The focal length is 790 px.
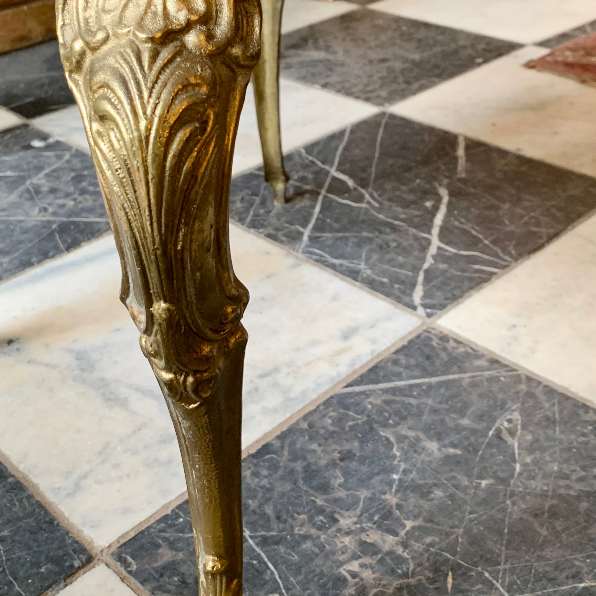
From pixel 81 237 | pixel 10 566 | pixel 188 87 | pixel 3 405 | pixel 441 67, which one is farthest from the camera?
pixel 441 67

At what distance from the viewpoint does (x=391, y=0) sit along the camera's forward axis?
185cm

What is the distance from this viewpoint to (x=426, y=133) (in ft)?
4.13

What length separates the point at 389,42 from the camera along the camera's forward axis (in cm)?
161

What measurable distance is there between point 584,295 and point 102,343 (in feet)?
1.78

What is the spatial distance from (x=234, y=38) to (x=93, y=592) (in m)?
0.44

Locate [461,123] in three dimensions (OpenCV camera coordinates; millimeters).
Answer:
(264, -282, 1290)

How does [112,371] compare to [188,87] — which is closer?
[188,87]

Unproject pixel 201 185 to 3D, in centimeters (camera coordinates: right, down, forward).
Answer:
(-4, -5, 36)

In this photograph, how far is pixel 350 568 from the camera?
2.02 feet

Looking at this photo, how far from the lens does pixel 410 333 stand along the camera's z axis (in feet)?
2.81

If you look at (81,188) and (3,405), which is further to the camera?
(81,188)

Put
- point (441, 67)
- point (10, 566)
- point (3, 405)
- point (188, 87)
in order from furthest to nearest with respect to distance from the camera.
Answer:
point (441, 67), point (3, 405), point (10, 566), point (188, 87)

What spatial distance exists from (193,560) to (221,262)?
1.06ft

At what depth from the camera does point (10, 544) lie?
63 centimetres

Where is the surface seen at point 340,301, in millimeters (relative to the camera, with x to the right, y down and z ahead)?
(48, 4, 907)

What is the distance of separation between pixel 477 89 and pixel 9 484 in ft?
3.47

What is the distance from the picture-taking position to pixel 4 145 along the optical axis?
4.12ft

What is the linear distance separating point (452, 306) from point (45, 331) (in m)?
0.45

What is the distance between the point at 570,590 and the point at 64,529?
0.39 metres

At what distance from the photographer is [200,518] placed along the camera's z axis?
0.47 m

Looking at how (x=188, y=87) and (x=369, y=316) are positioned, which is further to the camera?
(x=369, y=316)

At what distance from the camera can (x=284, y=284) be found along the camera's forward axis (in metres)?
0.93
